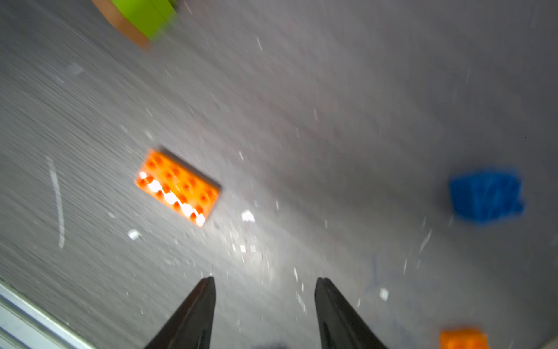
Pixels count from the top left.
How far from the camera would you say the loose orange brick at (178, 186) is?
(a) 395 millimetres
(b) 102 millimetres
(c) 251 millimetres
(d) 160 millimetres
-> d
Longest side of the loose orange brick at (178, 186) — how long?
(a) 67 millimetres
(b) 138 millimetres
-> a
